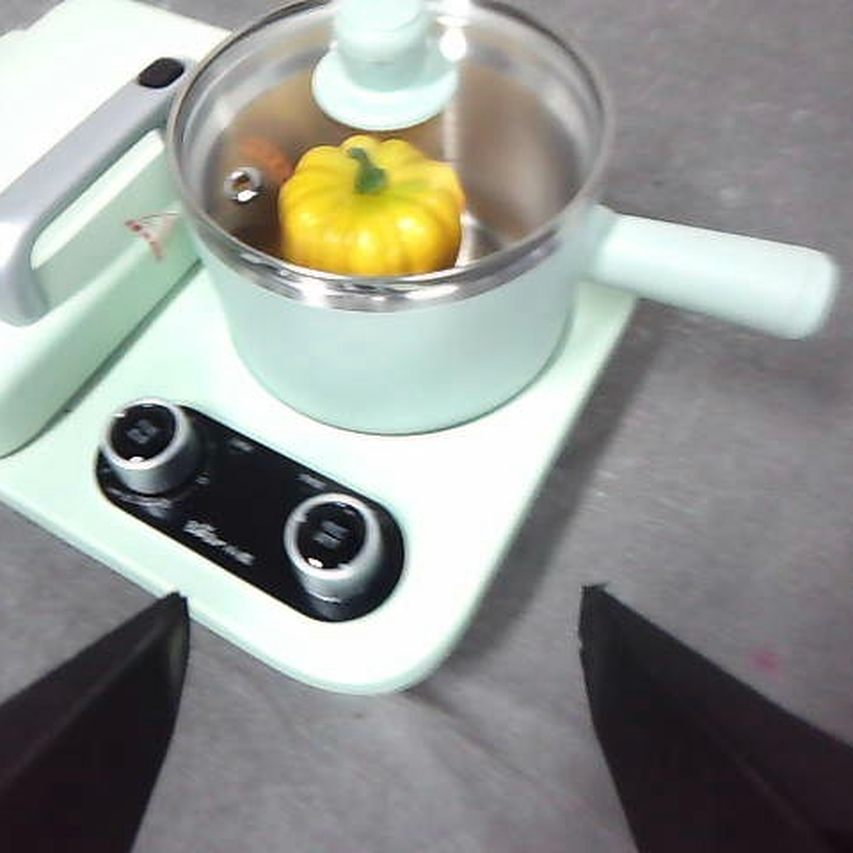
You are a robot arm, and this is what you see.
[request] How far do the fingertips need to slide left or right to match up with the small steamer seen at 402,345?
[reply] 0.3 inches right
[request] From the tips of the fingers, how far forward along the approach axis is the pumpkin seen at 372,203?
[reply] Approximately 8.9 inches
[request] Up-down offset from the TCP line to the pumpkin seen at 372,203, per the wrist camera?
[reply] 1.5 inches up
